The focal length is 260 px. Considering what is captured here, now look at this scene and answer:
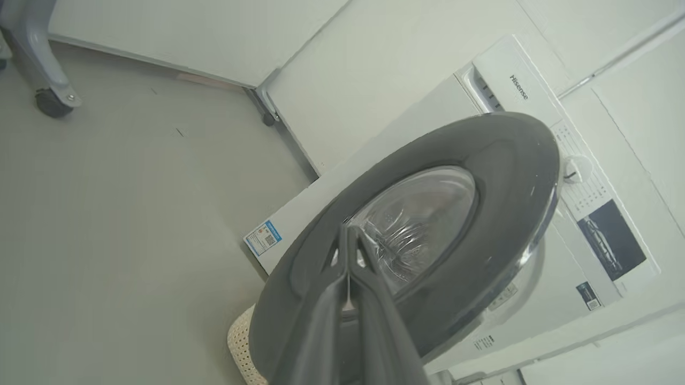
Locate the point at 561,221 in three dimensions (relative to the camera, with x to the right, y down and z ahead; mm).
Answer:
(383, 60, 453)

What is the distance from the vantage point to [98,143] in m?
0.555

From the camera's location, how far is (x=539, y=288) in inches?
19.61

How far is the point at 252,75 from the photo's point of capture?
1146 millimetres

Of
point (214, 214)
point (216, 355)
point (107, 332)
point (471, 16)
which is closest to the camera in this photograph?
point (107, 332)

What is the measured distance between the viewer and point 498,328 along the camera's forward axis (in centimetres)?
54.0

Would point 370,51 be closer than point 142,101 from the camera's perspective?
No

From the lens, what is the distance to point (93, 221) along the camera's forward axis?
1.534ft

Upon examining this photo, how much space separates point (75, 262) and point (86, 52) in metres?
0.582

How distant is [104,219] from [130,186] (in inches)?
3.93

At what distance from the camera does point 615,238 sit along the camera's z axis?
0.427 meters

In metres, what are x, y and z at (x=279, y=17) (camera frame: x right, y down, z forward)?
(-0.221, -0.592, 0.912)

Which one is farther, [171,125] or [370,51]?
[370,51]

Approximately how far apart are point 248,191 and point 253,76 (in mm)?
588

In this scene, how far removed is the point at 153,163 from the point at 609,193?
36.87 inches

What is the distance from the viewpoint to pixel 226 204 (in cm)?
76.0

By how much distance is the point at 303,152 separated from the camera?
1258mm
